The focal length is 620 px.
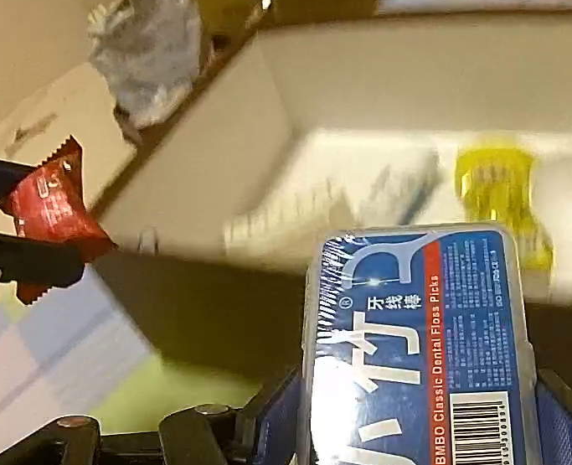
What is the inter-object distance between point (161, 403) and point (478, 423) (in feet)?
1.044

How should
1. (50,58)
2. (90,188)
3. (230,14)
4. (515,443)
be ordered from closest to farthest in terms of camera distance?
(515,443) → (90,188) → (230,14) → (50,58)

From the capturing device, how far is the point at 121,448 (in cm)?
9.2

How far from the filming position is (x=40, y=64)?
5.582ft

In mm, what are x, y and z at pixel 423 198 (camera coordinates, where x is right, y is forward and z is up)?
(99, 447, 24)

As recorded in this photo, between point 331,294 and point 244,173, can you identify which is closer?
point 331,294

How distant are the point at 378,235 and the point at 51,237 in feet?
0.508

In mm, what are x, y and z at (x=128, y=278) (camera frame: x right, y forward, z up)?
(-91, 351, -26)

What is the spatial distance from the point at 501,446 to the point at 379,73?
40.0cm

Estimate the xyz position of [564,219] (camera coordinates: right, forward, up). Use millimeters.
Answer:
(175, 369, 9)

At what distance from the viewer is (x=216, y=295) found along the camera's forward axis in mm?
320

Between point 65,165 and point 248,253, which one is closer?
point 65,165

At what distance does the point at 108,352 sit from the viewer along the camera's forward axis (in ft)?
1.481

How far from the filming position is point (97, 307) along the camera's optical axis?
1.618ft

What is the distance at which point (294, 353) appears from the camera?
33.3 cm

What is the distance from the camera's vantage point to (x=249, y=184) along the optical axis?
0.506 m

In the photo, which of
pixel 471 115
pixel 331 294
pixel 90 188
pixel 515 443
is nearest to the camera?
pixel 515 443

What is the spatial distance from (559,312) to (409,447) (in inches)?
5.13

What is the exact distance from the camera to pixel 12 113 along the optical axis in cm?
170.4

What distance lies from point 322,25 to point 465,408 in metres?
0.400

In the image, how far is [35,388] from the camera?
0.448 metres

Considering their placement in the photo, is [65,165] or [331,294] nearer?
[331,294]
